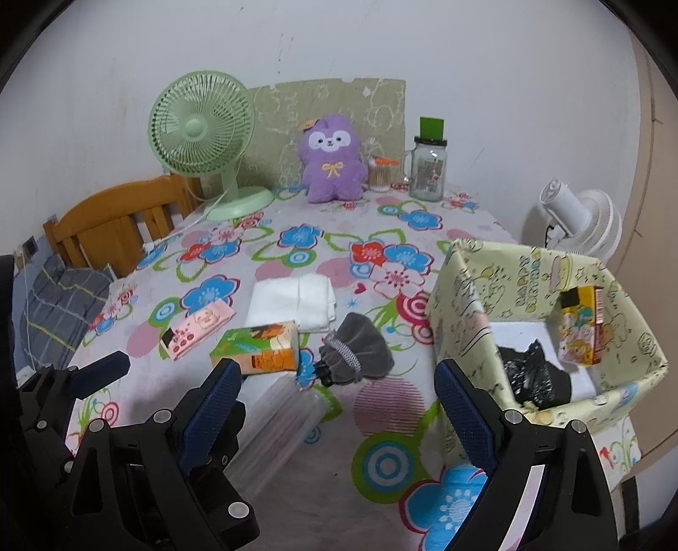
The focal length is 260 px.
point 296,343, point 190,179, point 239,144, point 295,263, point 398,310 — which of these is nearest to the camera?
point 296,343

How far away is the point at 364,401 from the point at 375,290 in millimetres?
141

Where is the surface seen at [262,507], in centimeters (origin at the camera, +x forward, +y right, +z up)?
(13.1, -5.2, -15.2)

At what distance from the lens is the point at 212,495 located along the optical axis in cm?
6.2

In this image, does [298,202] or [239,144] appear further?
[298,202]

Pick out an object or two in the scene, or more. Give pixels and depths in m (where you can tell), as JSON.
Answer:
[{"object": "pink pack", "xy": [196, 329], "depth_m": 0.255}, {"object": "green desk fan", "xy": [203, 136], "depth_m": 0.355}, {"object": "grey drawstring pouch", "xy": [358, 350], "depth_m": 0.194}, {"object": "green-orange tissue pack", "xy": [256, 348], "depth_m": 0.196}, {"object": "black bag", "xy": [532, 375], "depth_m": 0.151}, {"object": "yellow pack", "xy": [581, 331]}]

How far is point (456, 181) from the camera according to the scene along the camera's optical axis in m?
0.618

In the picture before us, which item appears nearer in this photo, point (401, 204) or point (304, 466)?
point (304, 466)

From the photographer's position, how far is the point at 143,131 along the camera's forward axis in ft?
1.606

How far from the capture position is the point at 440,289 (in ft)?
0.694

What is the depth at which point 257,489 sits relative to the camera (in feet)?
0.452

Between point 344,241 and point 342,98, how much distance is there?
0.398 m

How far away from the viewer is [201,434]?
0.070 m

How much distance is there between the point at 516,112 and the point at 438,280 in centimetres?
67.5

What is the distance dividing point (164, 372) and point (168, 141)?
1.343 feet

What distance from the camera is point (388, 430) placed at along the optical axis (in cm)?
17.6

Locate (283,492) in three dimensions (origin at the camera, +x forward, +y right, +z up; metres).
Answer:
(0.140, -0.038, -0.142)

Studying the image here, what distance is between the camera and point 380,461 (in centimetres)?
15.7
